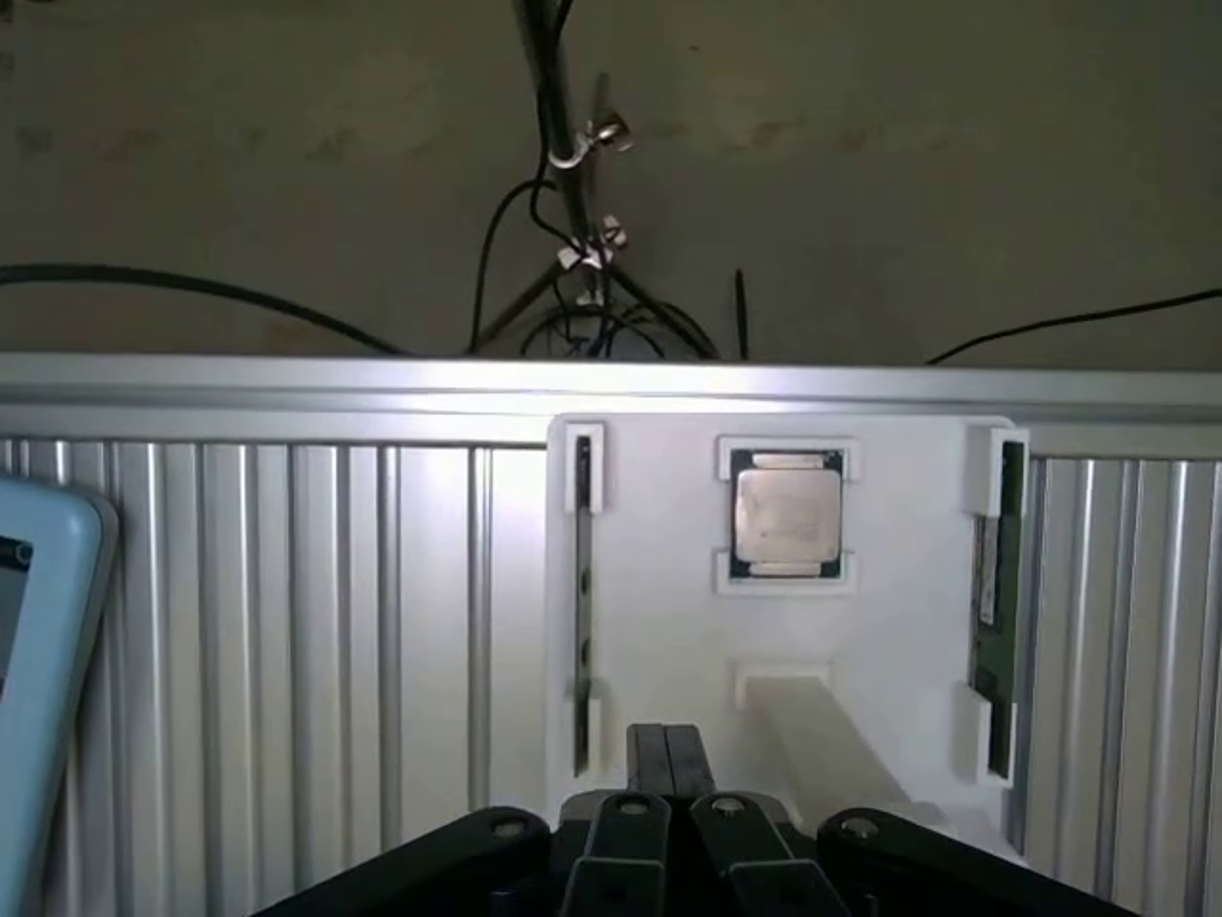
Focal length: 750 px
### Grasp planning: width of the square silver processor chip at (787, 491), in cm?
4 cm

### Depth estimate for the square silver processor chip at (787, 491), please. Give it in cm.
30 cm

